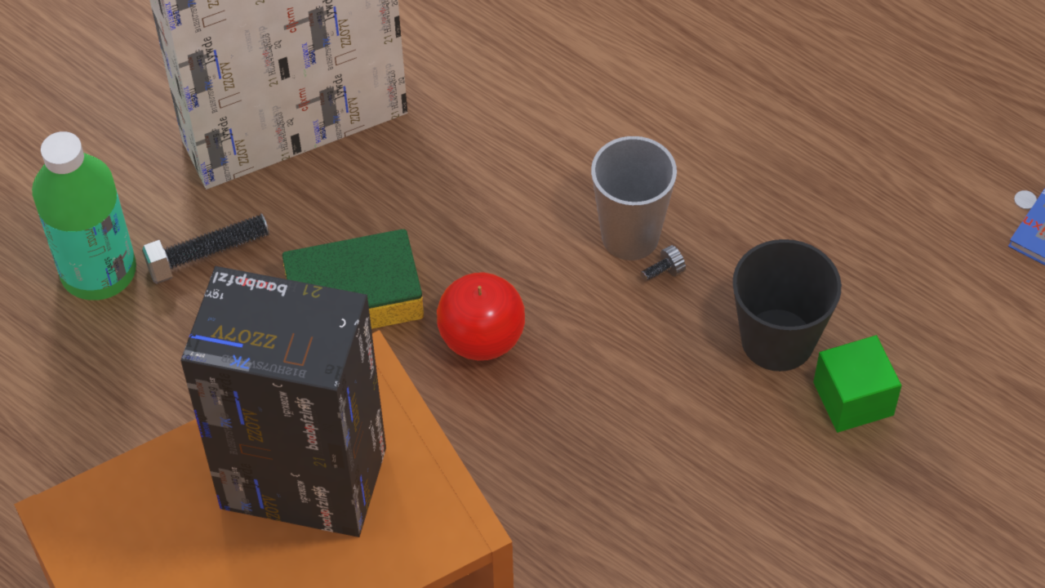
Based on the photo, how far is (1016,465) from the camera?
5.596ft

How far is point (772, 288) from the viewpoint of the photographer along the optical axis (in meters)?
1.760

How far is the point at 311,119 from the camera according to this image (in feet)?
6.044

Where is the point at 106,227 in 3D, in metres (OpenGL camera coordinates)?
(-0.322, 0.052, -1.728)

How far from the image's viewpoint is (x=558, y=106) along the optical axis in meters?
1.898

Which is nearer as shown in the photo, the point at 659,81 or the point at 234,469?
the point at 234,469

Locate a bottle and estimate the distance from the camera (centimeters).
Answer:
(82,220), 170.4 centimeters

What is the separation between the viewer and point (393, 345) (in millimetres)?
1770

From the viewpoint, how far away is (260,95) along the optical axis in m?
1.788

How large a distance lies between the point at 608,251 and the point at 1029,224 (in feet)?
1.124

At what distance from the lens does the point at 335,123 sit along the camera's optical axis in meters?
1.861

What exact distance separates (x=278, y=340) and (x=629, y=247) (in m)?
0.640

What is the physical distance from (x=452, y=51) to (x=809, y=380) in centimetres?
43.8

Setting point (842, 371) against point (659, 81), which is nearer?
point (842, 371)

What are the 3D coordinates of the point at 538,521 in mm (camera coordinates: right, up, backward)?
(12, -172, -1683)

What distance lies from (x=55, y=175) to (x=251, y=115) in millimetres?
187

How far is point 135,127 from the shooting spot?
6.199ft

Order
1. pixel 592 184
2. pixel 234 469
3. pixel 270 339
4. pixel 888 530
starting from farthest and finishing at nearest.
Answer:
pixel 592 184
pixel 888 530
pixel 234 469
pixel 270 339

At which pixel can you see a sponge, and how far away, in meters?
(365, 273), 1.763 meters
